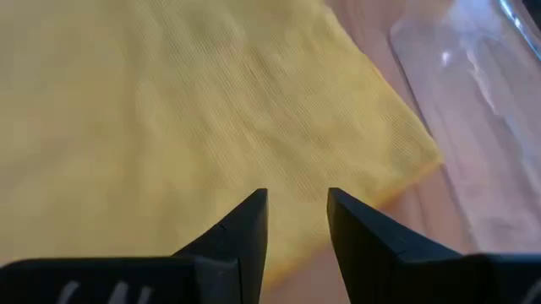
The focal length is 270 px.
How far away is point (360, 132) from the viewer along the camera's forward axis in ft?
0.607

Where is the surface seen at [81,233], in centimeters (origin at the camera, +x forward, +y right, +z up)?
(12.4, -8.8, -3.7)

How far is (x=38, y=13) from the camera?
0.522 ft

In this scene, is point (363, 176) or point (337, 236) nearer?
point (337, 236)

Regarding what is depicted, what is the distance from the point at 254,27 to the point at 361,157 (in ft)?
0.393

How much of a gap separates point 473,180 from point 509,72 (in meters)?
0.148

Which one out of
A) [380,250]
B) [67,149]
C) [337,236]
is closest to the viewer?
[380,250]

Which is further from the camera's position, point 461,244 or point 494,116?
point 494,116

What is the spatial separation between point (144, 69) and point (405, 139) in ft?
0.579

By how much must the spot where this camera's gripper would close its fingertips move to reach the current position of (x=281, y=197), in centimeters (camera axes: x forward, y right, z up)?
(4.5, -0.7, -0.6)

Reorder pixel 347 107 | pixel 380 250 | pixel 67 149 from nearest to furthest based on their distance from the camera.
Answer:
pixel 380 250, pixel 67 149, pixel 347 107

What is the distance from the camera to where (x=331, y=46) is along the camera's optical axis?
20.9 cm

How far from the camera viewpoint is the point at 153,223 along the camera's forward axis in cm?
13.2

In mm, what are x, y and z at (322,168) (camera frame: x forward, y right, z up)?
(168, 29, -9)

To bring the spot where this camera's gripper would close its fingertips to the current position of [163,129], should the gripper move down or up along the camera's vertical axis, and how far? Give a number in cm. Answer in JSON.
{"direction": "up", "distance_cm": 3.2}

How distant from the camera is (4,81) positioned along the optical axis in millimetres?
139

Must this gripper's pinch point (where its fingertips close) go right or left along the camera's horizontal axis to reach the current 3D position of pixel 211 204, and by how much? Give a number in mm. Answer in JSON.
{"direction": "left", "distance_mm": 43}

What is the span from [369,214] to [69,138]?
146 millimetres

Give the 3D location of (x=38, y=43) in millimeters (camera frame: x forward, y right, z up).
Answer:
(152, -132, 61)

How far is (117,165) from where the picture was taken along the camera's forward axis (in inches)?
5.45

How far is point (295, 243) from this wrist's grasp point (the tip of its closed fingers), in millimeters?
47

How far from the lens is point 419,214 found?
175mm

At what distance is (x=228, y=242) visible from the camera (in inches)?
2.49

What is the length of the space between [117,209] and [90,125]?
0.157 ft

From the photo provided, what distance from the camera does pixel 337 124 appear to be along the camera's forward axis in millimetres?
183

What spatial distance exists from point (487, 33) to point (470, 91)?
10.0 centimetres

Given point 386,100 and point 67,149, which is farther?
point 386,100
